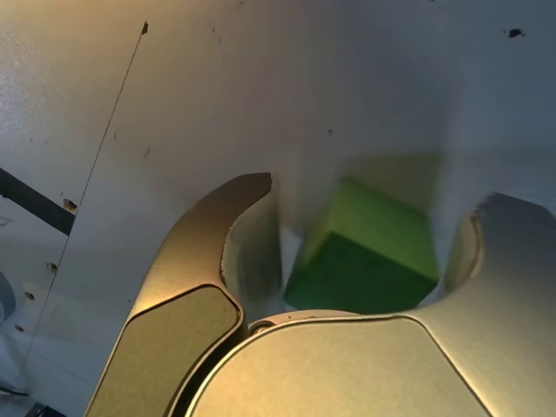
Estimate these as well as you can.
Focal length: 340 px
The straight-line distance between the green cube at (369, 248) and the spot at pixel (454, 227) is 5 centimetres.
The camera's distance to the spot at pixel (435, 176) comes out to 13 centimetres.
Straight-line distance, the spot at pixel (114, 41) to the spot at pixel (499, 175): 15 centimetres.
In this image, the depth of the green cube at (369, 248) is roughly 10 centimetres.
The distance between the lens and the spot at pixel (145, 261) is 19 centimetres.
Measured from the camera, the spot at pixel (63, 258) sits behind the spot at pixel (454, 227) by 8 centimetres.
